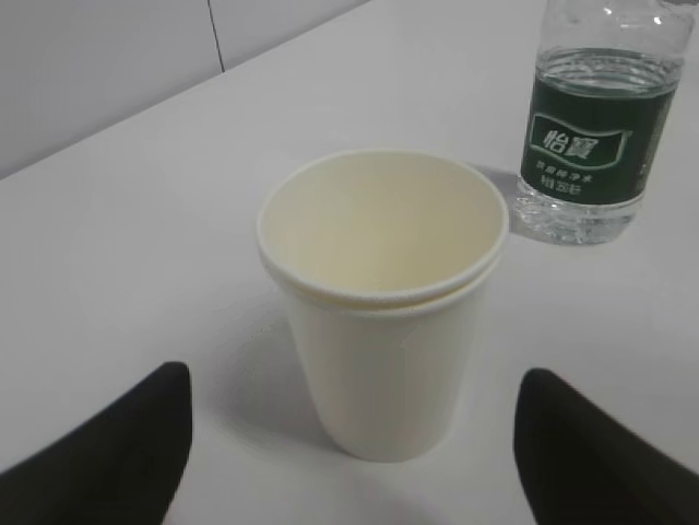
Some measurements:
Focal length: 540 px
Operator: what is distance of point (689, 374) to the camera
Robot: Around 212 mm.
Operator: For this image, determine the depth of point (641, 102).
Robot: Around 230 mm.
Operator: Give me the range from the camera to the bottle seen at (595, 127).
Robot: Around 239 mm.
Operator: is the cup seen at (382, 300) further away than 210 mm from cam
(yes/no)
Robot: No.
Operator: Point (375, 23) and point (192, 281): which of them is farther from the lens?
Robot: Point (375, 23).
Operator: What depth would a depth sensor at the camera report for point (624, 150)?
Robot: Around 243 mm.
